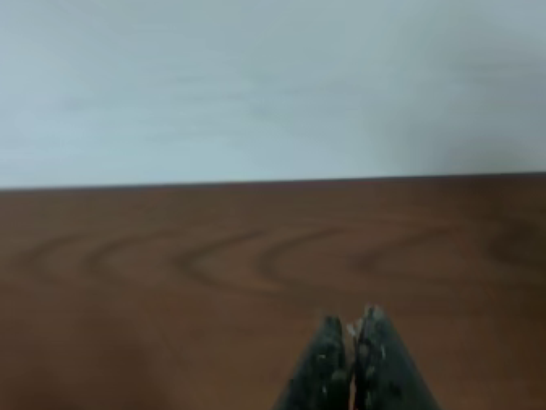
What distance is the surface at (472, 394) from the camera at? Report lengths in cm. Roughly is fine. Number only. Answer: 44
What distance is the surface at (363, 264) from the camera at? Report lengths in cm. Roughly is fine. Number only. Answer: 54
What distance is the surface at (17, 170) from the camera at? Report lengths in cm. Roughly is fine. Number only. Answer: 73
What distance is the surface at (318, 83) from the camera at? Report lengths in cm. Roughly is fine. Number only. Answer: 52
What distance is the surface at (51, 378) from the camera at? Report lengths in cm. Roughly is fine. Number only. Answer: 58
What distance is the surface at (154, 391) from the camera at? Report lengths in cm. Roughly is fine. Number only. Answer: 53
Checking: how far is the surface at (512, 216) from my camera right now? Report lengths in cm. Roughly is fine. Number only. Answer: 52
